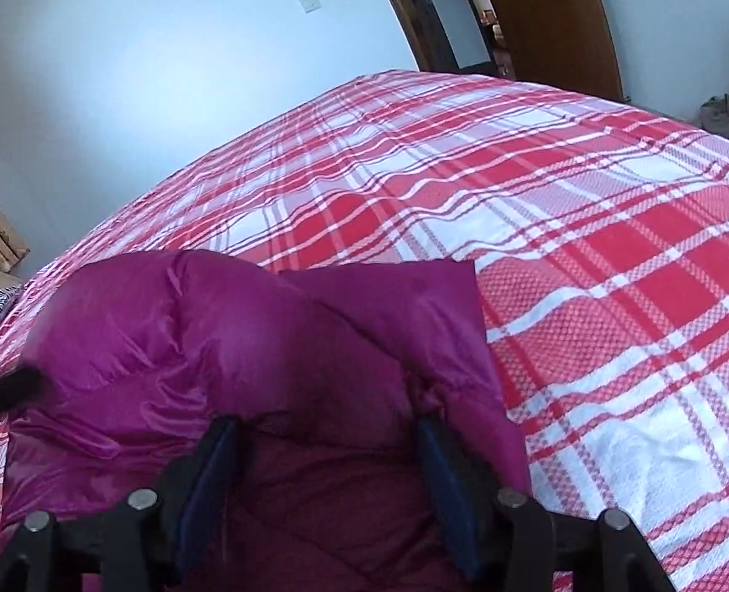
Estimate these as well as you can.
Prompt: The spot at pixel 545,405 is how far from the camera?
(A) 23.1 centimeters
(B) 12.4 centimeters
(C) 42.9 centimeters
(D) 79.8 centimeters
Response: B

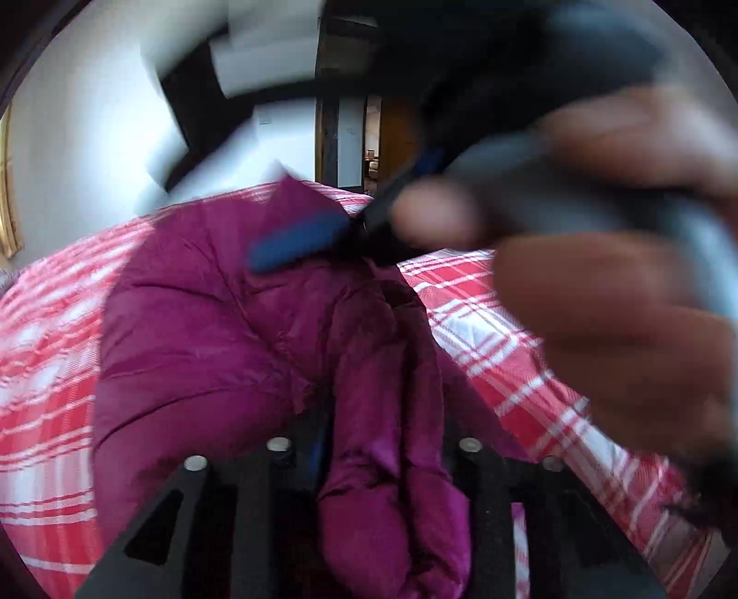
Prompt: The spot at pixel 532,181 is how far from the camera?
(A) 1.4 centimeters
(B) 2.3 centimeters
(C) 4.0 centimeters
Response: C

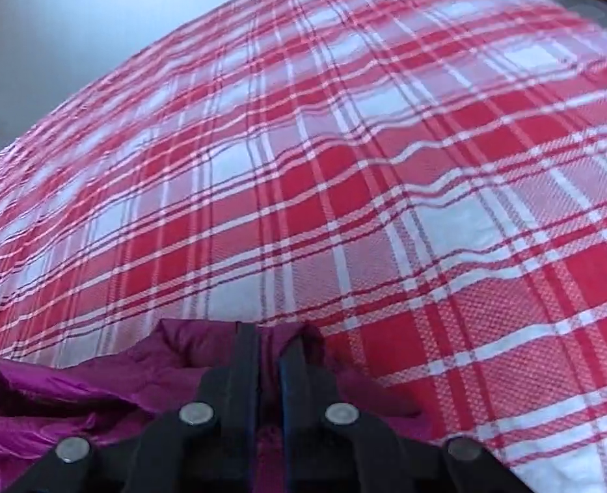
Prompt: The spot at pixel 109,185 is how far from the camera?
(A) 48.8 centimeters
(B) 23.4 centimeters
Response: A

